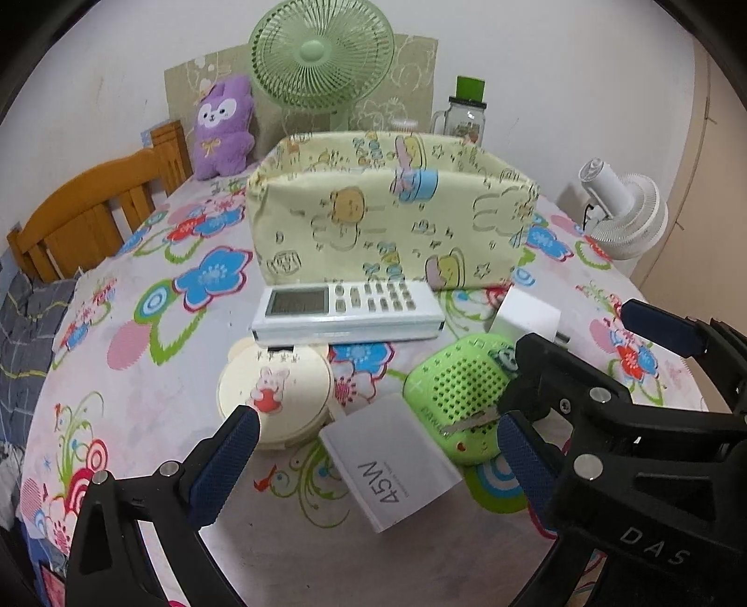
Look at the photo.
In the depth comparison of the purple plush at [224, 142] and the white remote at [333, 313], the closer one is the white remote.
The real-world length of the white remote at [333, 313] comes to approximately 11.7 cm.
